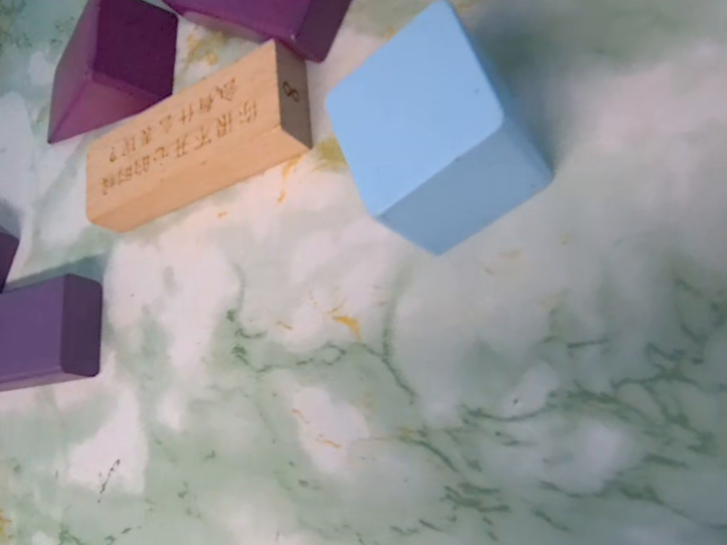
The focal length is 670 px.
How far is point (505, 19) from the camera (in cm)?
14.9
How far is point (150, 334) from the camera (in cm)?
19.9
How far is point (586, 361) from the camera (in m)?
0.130
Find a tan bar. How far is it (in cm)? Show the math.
Position in the image: (232, 125)
Opposite edges: (172, 96), (222, 188)
Apparent size = sqrt((222 - 172)**2 + (188 - 96)**2) = 105 px
True size ~ 2.8 cm
Depth = focal length * true size / apparent size = 670 * 2.8 / 105 = 17.9 cm
